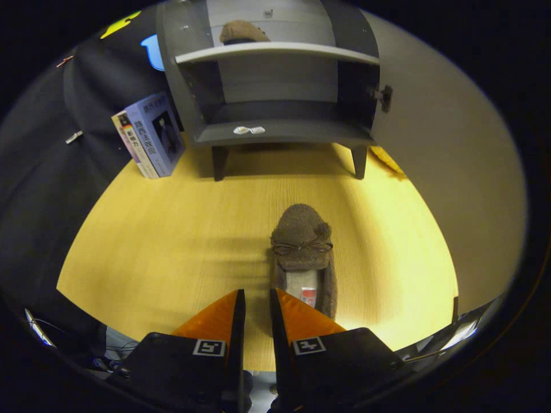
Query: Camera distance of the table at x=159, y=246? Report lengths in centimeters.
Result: ~29.4 cm.
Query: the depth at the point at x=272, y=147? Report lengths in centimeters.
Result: ~50.9 cm.
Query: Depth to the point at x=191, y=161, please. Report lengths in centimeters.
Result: ~48.3 cm.
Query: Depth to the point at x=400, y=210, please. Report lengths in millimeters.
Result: ~343 mm.
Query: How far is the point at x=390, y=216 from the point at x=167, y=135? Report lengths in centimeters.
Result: ~57.5 cm.
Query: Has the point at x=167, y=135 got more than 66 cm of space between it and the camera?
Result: No.
